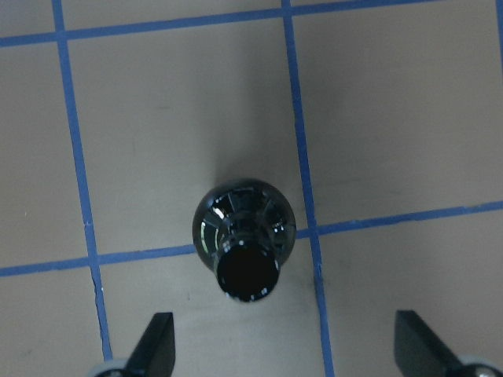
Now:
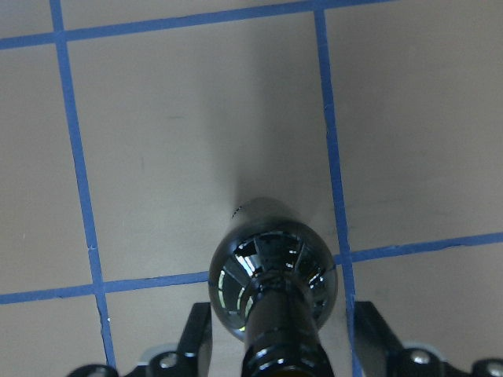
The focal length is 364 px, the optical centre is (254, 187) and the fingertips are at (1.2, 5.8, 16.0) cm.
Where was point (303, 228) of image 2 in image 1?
[271, 188]
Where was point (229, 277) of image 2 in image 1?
[208, 225]
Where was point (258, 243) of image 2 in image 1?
[231, 196]
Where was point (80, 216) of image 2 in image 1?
[77, 196]
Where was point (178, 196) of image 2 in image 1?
[165, 177]
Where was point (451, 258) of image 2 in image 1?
[403, 231]
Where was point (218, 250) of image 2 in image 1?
[198, 209]
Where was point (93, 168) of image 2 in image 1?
[90, 153]
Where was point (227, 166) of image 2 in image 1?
[209, 150]
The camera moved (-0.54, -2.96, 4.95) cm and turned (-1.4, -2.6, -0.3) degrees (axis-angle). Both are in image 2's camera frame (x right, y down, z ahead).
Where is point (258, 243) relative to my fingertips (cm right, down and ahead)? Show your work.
Match in image 1: (231, 196)
Lens distortion: small
Corrected for the turn = (231, 196) rotated by (1.4, 2.6, 0.3) degrees = (248, 187)
Disparity in y = 187 - 243 = -56 px
Pixels from centre = 187 - 187 = 0 px
Depth = (focal length * move down - pixels from centre * move ahead) / disparity = (364 * (-2.96) - 0 * 4.95) / (-56) = (-1077.44 - 0) / (-56) = -1077.44 / (-56) = 19.2 cm
Right of the camera = (x - centre x) * depth / focal length = (258 - 254) * 19.2 / 364 = 0.2 cm
Down from the camera = (y - centre y) * depth / focal length = (243 - 187) * 19.2 / 364 = 3.0 cm
From the fingertips = (right, down, depth) - fingertips = (0.2, 3.0, 19.2) - (1.2, 5.8, 16.0) = (-1.0, -2.8, 3.2) cm
Would the fingertips close on that exact spot? no
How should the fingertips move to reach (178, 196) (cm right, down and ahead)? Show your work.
Match in image 1: (165, 177)
Lens distortion: small
Corrected for the turn = (165, 177) rotated by (1.4, 2.6, 0.3) degrees = (182, 168)
Disparity in y = 168 - 196 = -28 px
Pixels from centre = 168 - 187 = -19 px
Depth = (focal length * move down - pixels from centre * move ahead) / disparity = (364 * (-2.96) - (-19) * 4.95) / (-28) = (-1077.44 - (-94.05)) / (-28) = -983.39 / (-28) = 35.1 cm
Right of the camera = (x - centre x) * depth / focal length = (178 - 254) * 35.1 / 364 = -7.3 cm
Down from the camera = (y - centre y) * depth / focal length = (196 - 187) * 35.1 / 364 = 0.9 cm
From the fingertips = (right, down, depth) - fingertips = (-7.3, 0.9, 35.1) - (1.2, 5.8, 16.0) = (-8.5, -4.9, 19.1) cm
Would the fingertips close on that exact spot? no
